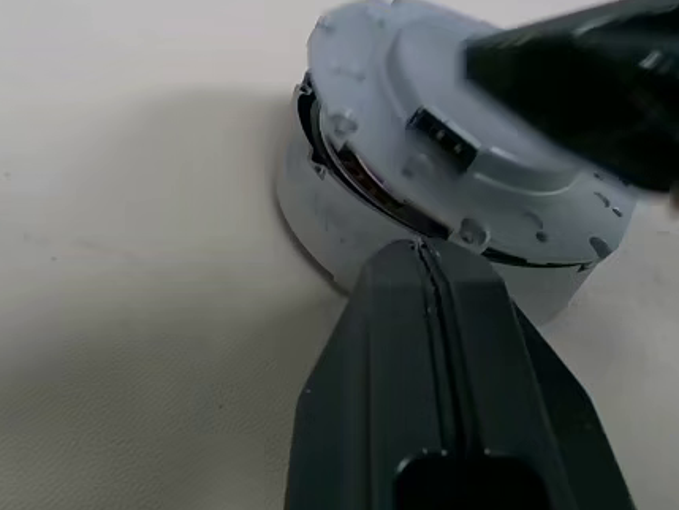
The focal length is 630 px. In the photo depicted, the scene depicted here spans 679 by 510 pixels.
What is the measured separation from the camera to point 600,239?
13.0 cm

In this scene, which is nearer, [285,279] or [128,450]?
[128,450]

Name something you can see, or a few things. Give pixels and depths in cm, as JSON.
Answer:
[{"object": "motor housing", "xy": [366, 165], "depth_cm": 11.7}, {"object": "lid", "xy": [493, 135], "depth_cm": 11.9}]

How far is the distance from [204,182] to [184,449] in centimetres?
7.2

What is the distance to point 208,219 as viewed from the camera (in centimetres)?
15.4

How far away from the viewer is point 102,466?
0.109m

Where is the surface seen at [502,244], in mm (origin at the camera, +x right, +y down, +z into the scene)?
(31, -2, 117)

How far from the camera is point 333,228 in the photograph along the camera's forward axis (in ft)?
0.440

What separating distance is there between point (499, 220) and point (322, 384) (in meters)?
0.064

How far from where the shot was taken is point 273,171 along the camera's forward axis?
0.174 meters

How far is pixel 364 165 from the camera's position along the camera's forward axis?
0.117 m

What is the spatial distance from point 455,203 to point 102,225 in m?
0.080

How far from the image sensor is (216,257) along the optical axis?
0.147 m

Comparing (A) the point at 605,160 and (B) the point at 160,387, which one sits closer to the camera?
(A) the point at 605,160

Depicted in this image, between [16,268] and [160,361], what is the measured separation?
0.037 meters

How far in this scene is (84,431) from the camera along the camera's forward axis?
0.112 metres

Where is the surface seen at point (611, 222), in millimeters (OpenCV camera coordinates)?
(60, -7, 134)

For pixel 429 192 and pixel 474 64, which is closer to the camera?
pixel 474 64
